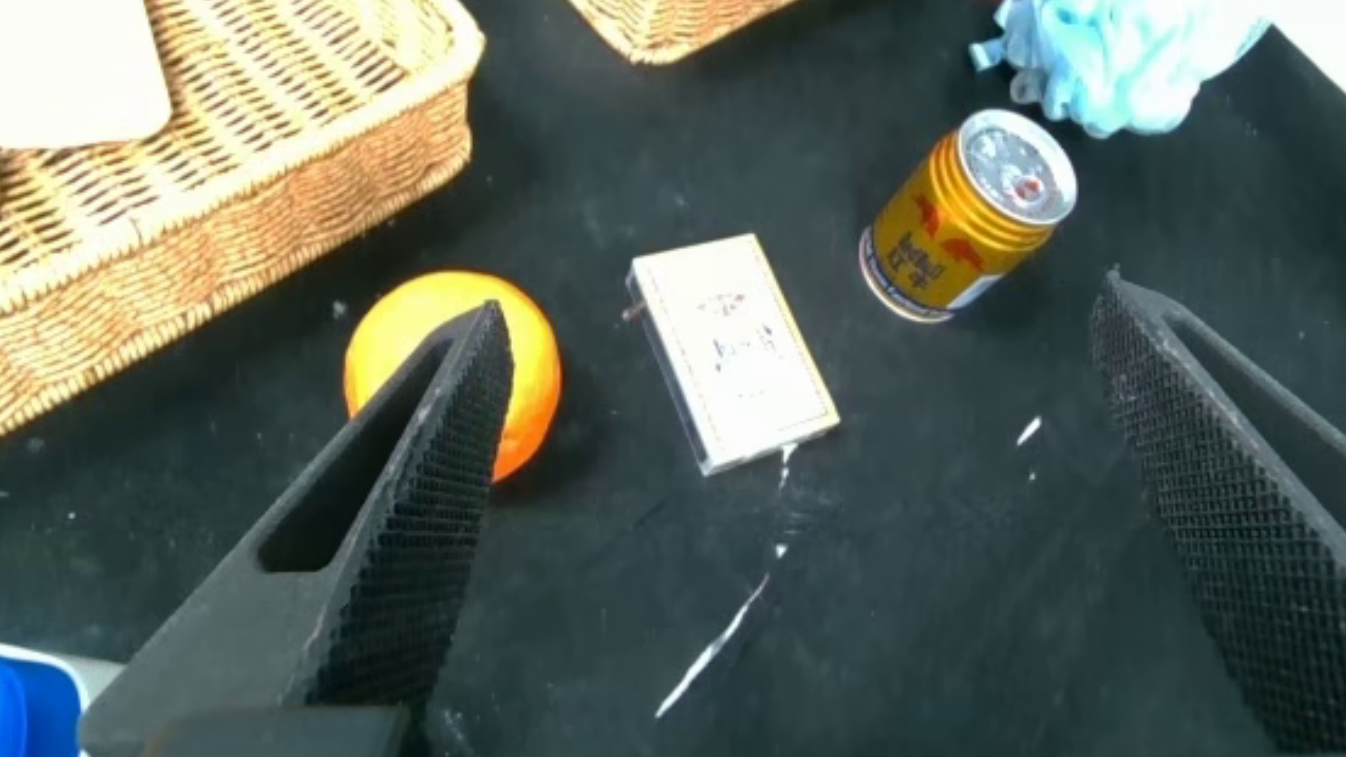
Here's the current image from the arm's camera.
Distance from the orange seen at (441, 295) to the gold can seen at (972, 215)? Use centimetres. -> 22 centimetres
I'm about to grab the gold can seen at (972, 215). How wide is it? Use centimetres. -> 6 centimetres
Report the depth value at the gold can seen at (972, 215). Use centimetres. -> 34 centimetres
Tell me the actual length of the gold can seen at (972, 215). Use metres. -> 0.11 metres
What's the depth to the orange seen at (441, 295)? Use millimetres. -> 257 millimetres
